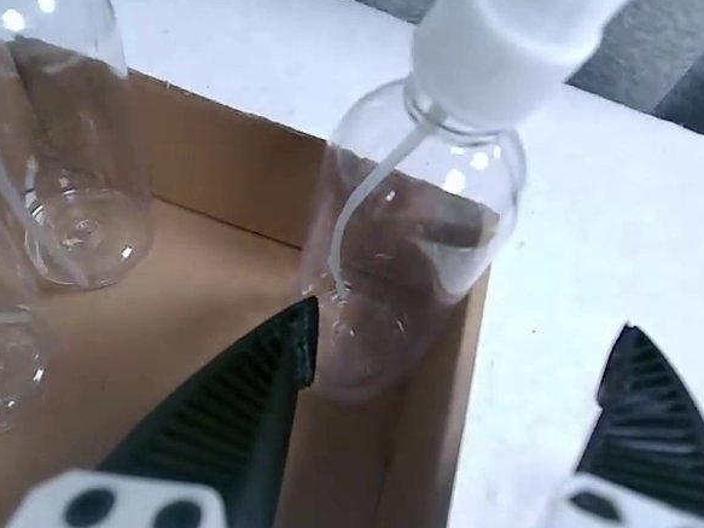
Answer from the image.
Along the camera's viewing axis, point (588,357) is 8.2 inches out.
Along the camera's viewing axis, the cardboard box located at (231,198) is 7.6 inches out.
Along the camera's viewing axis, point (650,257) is 9.7 inches out.
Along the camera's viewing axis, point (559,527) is 2.7 inches out.
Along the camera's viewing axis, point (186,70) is 10.1 inches out.
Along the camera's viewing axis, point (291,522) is 6.0 inches out.
